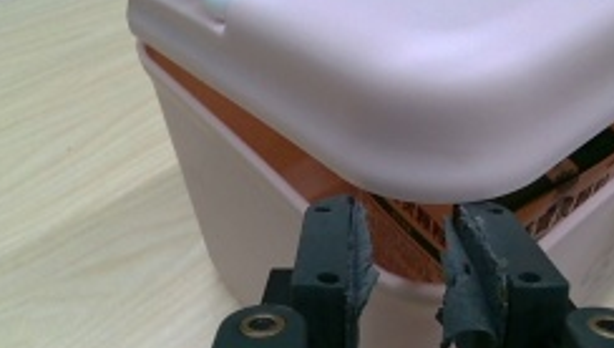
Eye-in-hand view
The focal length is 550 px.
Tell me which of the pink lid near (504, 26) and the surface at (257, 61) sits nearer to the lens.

the pink lid near (504, 26)

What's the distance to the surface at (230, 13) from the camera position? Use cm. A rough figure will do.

about 14 centimeters

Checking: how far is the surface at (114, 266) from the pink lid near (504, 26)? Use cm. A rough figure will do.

about 24 centimeters

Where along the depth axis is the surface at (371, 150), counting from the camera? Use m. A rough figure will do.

about 0.10 meters

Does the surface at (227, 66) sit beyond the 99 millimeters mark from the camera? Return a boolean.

true

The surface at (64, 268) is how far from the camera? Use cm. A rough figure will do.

about 29 centimeters

